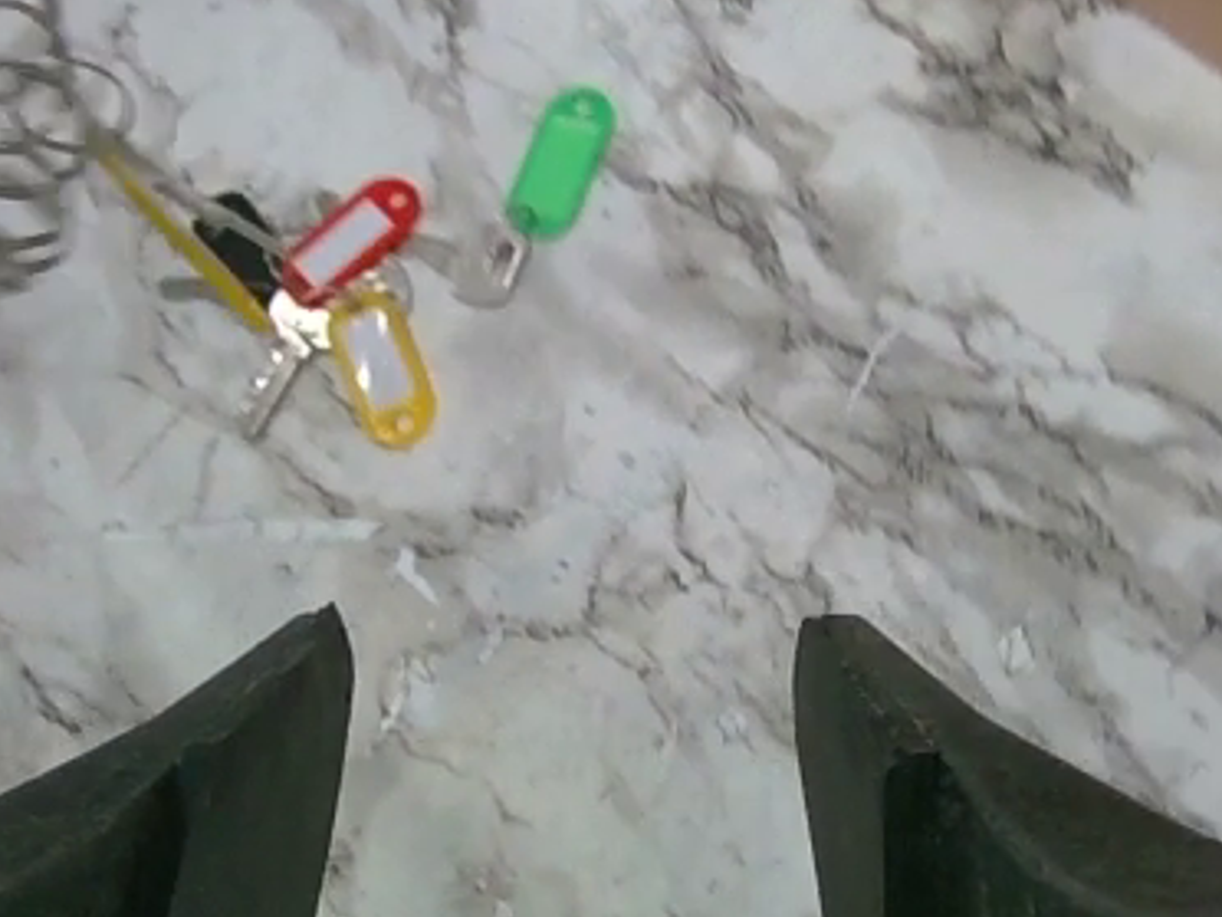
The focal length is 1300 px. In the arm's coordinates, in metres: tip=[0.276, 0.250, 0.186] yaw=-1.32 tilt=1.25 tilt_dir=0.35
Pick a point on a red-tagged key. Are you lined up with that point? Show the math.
Red-tagged key: at (379, 215)
Spot straight below the gripper: (809, 796)
Gap right in the picture ≈ -0.116 m
Gap up in the picture ≈ 0.173 m
Picture right, in the arm's axes = (cos(yaw), sin(yaw)) = (cos(-1.32), sin(-1.32)) = (0.248, -0.969)
Picture up, in the arm's axes = (-sin(yaw), cos(yaw)) = (0.969, 0.248)
Move = gap right * picture right + gap up * picture up = -0.116 * (0.248, -0.969) + 0.173 * (0.969, 0.248) = (0.139, 0.155) m
Goal = tip + move = (0.276, 0.250) + (0.139, 0.155) = (0.415, 0.405) m
Distance to move = sqrt(0.139^2 + 0.155^2) = 0.208 m
Lined up (within 0.02 m)? 0.208 >= 0.02, so no
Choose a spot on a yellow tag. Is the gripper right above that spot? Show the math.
Yellow tag: at (385, 386)
Spot straight below the gripper: (809, 796)
Gap right in the picture ≈ -0.111 m
Gap up in the picture ≈ 0.117 m
Picture right, in the arm's axes = (cos(yaw), sin(yaw)) = (cos(-1.32), sin(-1.32)) = (0.248, -0.969)
Picture up, in the arm's axes = (-sin(yaw), cos(yaw)) = (0.969, 0.248)
Move = gap right * picture right + gap up * picture up = -0.111 * (0.248, -0.969) + 0.117 * (0.969, 0.248) = (0.086, 0.137) m
Goal = tip + move = (0.276, 0.250) + (0.086, 0.137) = (0.362, 0.387) m
Distance to move = sqrt(0.086^2 + 0.137^2) = 0.162 m
Lined up (within 0.02 m)? 0.162 >= 0.02, so no
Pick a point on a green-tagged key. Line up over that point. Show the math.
Green-tagged key: at (576, 126)
Spot straight below the gripper: (809, 796)
Gap right in the picture ≈ -0.053 m
Gap up in the picture ≈ 0.190 m
Picture right, in the arm's axes = (cos(yaw), sin(yaw)) = (cos(-1.32), sin(-1.32)) = (0.248, -0.969)
Picture up, in the arm's axes = (-sin(yaw), cos(yaw)) = (0.969, 0.248)
Move = gap right * picture right + gap up * picture up = -0.053 * (0.248, -0.969) + 0.190 * (0.969, 0.248) = (0.171, 0.098) m
Goal = tip + move = (0.276, 0.250) + (0.171, 0.098) = (0.447, 0.348) m
Distance to move = sqrt(0.171^2 + 0.098^2) = 0.197 m
Already lined up (within 0.02 m)? 0.197 >= 0.02, so no
